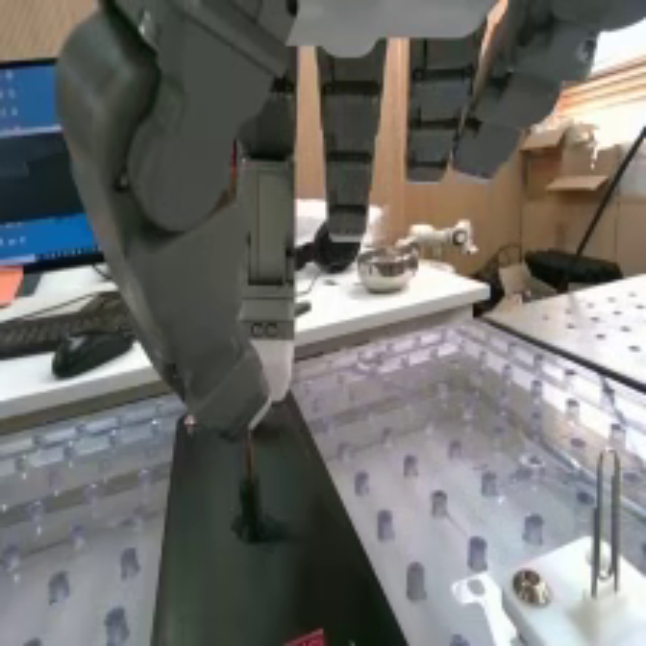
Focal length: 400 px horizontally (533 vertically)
For this image, is the camera closer to the spot at pixel (618,243) or not, when compared with the white block at (572,595)? True or false? false
please estimate depth for the spot at pixel (529,266)
A rough figure will do. approx. 2.4 metres
Depth-wise, the black plate at (217,578) or the spot at pixel (387,483): which comes first? the black plate at (217,578)
So how far away from us is the spot at pixel (615,122) in this picture? A rough figure will do. approx. 2.5 metres
Ranking the spot at pixel (630,116) and the spot at pixel (523,246) by distance from the camera, which comes out farther? the spot at pixel (523,246)
What is the distance between the camera and the spot at pixel (105,318)? A rough figure will do. approx. 0.7 metres
